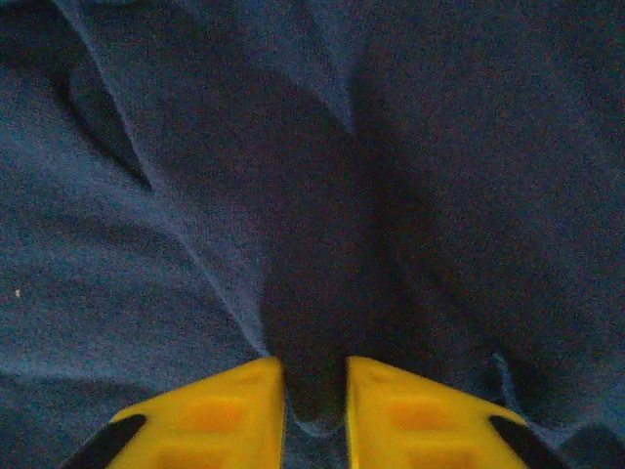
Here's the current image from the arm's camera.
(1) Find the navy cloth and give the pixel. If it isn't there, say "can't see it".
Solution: (146, 244)
